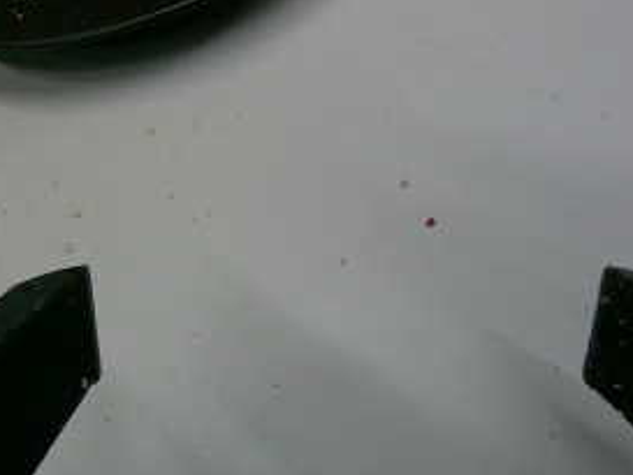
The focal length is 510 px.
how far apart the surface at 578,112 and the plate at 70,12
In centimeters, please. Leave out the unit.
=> 19.5
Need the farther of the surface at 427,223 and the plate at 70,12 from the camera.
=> plate at 70,12
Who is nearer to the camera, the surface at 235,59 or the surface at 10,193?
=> surface at 10,193
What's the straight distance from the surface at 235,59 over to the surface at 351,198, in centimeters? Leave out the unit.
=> 8.5
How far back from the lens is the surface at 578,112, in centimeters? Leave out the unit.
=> 15.6
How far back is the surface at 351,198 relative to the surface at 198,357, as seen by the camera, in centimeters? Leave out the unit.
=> 2.3
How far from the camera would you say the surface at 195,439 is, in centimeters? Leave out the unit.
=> 11.4
